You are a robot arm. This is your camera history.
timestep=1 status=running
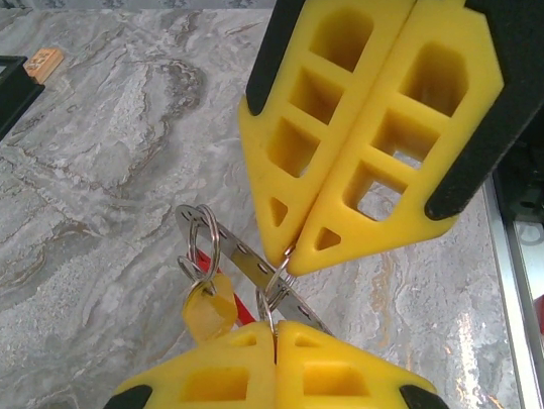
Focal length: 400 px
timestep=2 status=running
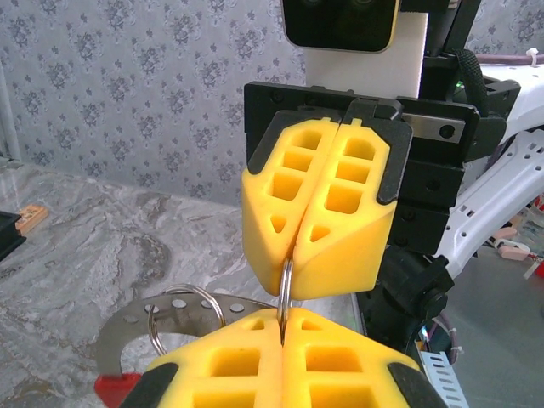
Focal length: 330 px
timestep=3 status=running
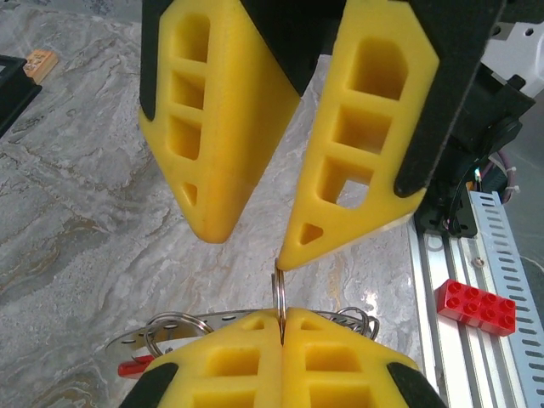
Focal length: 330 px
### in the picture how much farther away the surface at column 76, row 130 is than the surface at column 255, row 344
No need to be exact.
approx. 35cm

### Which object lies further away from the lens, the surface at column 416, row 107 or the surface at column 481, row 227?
the surface at column 481, row 227

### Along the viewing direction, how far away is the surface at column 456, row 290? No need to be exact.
approx. 33cm

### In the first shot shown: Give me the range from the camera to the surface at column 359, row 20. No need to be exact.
approx. 7cm

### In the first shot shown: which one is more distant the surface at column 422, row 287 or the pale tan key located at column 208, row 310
the surface at column 422, row 287

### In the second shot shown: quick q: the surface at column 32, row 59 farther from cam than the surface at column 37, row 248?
yes

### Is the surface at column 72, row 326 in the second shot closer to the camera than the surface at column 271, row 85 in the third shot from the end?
no

